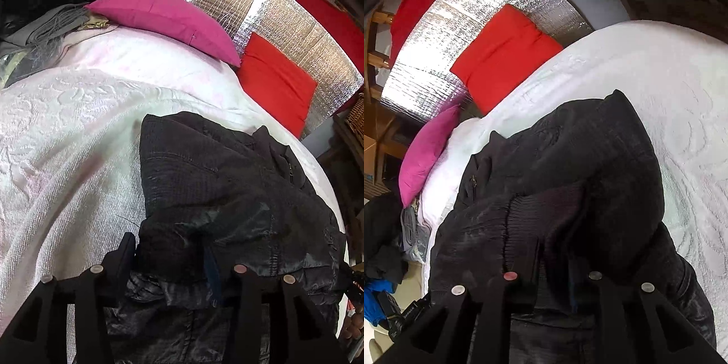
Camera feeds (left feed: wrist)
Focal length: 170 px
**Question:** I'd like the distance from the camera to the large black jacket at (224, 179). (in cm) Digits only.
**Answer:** 16.0

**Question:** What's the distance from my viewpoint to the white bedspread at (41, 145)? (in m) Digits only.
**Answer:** 0.139

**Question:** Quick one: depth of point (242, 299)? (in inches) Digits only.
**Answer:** 2.1

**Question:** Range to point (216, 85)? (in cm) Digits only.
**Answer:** 35.8

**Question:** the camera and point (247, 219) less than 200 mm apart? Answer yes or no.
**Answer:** Yes

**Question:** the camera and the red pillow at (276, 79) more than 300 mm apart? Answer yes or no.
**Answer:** Yes

